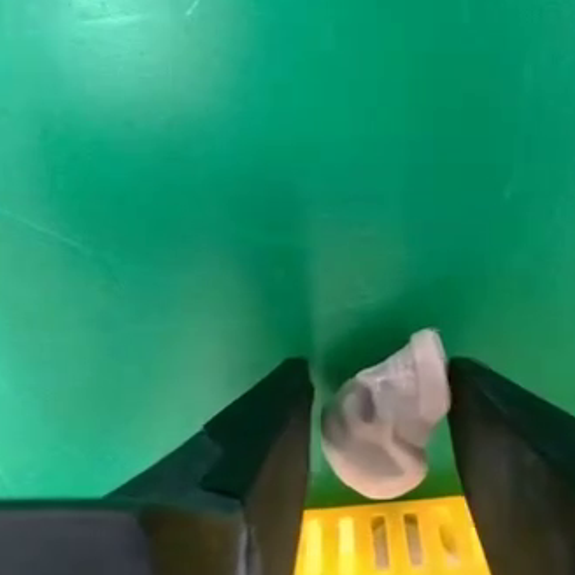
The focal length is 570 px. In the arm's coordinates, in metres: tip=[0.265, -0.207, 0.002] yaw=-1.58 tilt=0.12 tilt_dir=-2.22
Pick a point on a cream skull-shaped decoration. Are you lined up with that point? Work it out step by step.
Cream skull-shaped decoration: at (384, 418)
Spot straight below the gripper: (378, 385)
Offset right in the picture: about -0.001 m
Offset up in the picture: about 0.002 m
Picture right, in the arm's axes = (cos(yaw), sin(yaw)) = (cos(-1.58), sin(-1.58)) = (-0.009, -1.000)
Picture up, in the arm's axes = (-sin(yaw), cos(yaw)) = (1.000, -0.009)
Move = offset right * picture right + offset up * picture up = -0.001 * (-0.009, -1.000) + 0.002 * (1.000, -0.009) = (0.002, 0.001) m
New position = tip + move = (0.265, -0.207) + (0.002, 0.001) = (0.267, -0.206) m
Length of the move = sqrt(0.002^2 + 0.001^2) = 0.002 m
Lined up (within 0.02 m)? 0.002 < 0.02, so yes
